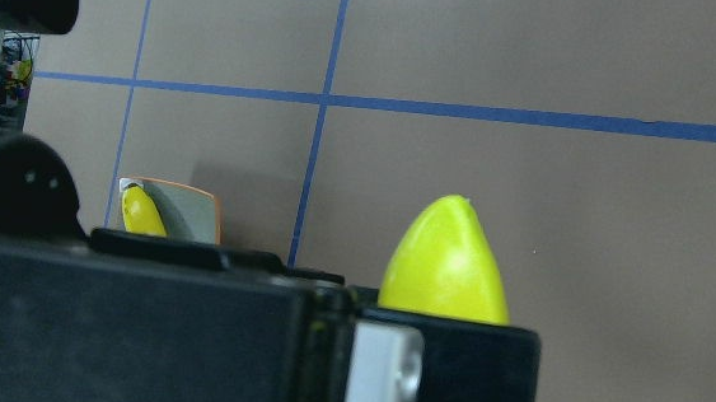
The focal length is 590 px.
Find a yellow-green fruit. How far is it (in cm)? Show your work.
Position in the image: (141, 218)
Edges: (124, 220), (155, 207)
Size in pixels = sqrt((155 - 124)^2 + (220 - 207)^2) = 34 px
True size: about 3.6 cm
Distance from the camera = focal length * true size / size in pixels = 590 * 3.6 / 34 = 62.5 cm
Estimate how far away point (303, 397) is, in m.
0.10
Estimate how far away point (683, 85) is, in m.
0.36
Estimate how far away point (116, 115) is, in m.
0.84
